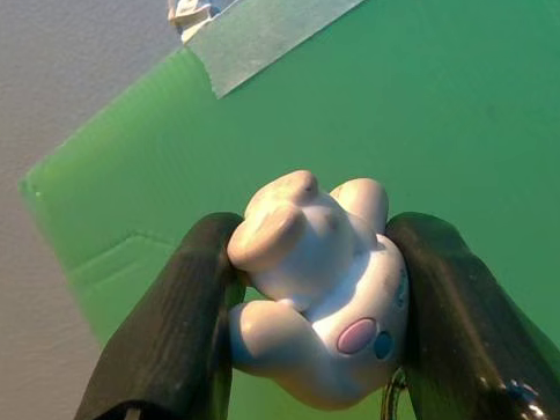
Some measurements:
whats closer to the camera the figurine near x=318, y=296 or pixel x=507, y=237
the figurine near x=318, y=296

Which one is less deep in the scene, pixel x=111, y=100 or pixel x=378, y=263?
pixel x=378, y=263

distance camera pixel x=532, y=210
(Unit: meters)
around 0.110 m

am i right that pixel x=330, y=123 is further from camera than pixel x=226, y=302
yes

How far into the scene is pixel x=142, y=334, counting from the camera? (Unit: meters)
around 0.065 m

Length of the straight line joining the figurine near x=318, y=296 and pixel x=378, y=263? (Unit: meters)
around 0.012 m

Please estimate how far pixel x=226, y=302 lies from pixel x=507, y=237. (Unit: meters)
around 0.074 m

